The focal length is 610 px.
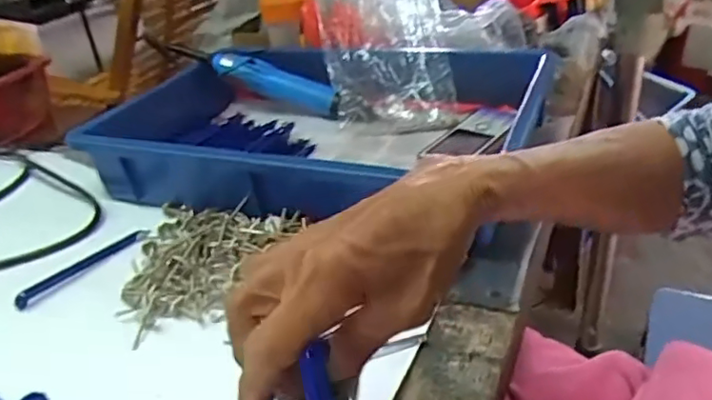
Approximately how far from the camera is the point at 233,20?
116.5 centimetres

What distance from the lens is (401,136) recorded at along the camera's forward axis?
689 millimetres

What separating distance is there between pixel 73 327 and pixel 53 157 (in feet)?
1.20

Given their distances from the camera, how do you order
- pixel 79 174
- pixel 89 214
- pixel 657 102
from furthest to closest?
1. pixel 657 102
2. pixel 79 174
3. pixel 89 214

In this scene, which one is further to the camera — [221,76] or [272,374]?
[221,76]

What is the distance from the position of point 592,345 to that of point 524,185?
949mm

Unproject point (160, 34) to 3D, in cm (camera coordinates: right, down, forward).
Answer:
(-51.7, -43.6, 160.6)

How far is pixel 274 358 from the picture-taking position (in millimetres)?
234

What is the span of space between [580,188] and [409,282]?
0.11 m

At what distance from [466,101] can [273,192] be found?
0.952ft

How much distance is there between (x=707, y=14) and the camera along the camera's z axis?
96.40 inches

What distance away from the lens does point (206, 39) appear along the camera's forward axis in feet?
3.65

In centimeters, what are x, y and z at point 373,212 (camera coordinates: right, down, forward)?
(0.7, 0.5, 25.4)

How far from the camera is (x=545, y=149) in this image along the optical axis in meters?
0.31

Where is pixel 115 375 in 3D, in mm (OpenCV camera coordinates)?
(-169, 124, 428)

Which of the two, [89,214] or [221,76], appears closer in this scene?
[89,214]

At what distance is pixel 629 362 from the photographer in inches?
18.06

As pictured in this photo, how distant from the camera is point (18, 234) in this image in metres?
0.62

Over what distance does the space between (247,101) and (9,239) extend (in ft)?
1.09

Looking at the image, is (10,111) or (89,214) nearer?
(89,214)

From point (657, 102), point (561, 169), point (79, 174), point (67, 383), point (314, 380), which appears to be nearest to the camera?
point (314, 380)

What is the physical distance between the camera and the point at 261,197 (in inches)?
21.38

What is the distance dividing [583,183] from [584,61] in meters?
0.59
